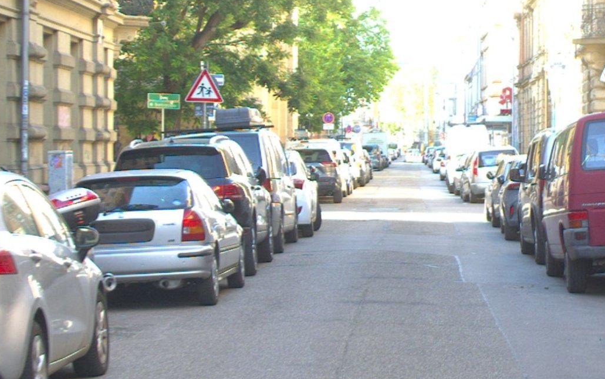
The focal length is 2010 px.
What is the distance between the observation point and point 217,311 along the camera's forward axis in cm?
1918

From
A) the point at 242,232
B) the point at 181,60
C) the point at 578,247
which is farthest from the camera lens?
the point at 181,60

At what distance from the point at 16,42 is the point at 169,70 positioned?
31724 mm

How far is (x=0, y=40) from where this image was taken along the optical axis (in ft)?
100

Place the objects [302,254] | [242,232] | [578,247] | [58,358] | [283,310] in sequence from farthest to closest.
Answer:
[302,254] → [578,247] → [242,232] → [283,310] → [58,358]

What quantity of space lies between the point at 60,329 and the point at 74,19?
24945 millimetres

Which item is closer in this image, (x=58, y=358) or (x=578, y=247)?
(x=58, y=358)

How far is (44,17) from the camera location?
108 feet

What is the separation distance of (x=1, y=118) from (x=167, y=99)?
86.6 ft

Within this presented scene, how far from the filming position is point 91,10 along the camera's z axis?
123 ft

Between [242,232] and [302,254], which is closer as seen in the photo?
[242,232]

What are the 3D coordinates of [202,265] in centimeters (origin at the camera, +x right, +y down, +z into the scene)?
(-97, 73, 1948)

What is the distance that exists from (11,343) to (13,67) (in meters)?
22.1

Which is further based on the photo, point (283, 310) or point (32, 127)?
point (32, 127)

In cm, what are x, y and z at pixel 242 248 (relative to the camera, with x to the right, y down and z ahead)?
(-61, 60, 2062)

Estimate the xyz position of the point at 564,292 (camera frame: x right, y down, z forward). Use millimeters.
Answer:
(2857, 1116, 21931)

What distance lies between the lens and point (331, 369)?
13851 millimetres

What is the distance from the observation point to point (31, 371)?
35.4 ft

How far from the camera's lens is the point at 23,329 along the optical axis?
35.4 ft

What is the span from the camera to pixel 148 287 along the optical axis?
19708 millimetres

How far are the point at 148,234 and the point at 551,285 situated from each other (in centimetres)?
557

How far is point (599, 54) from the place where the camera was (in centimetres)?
6544

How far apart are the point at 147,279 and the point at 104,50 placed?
66.3ft
